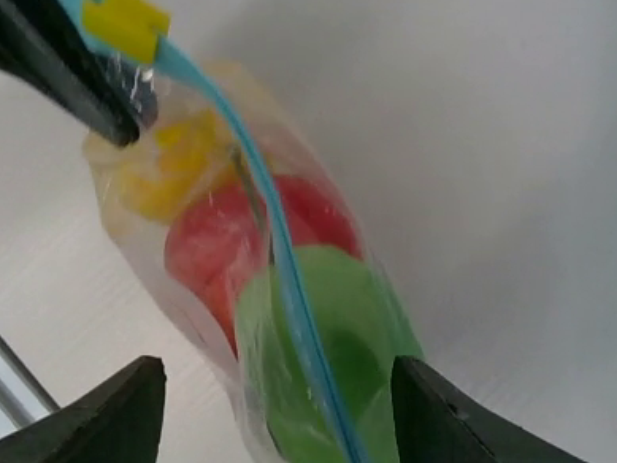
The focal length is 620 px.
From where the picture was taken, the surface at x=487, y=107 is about 32.6 cm away.
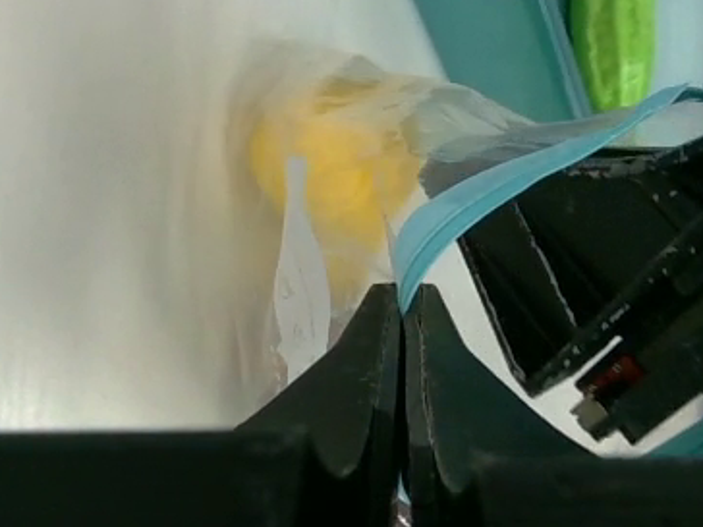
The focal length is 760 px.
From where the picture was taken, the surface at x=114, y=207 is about 25.1 cm away.
